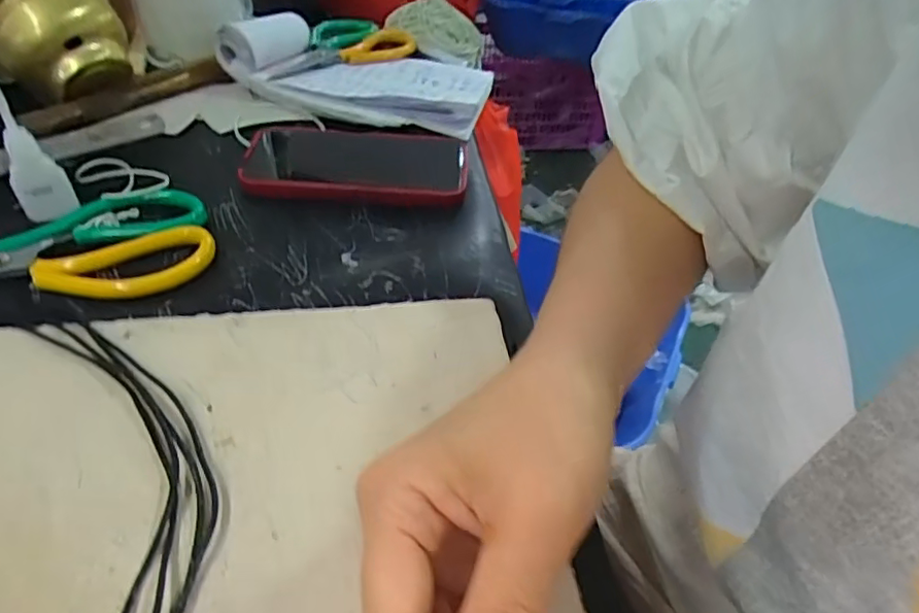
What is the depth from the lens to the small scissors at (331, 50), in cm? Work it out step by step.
Edge pixels: (258, 73), (417, 47)
Physical span across the line of sight ≈ 15.7 cm
Apparent span = √((417 - 258)² + (73 - 47)²) = 161 px
Focal length ≈ 610 px
Distance from the camera = focal length × physical span / apparent span = 610 × 15.7 / 161 = 59.5 cm
